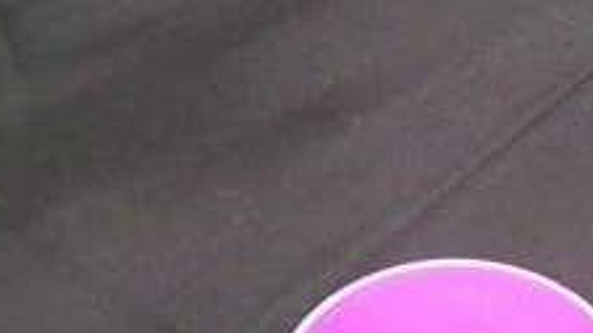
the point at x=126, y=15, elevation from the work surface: 0 mm
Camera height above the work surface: 225 mm
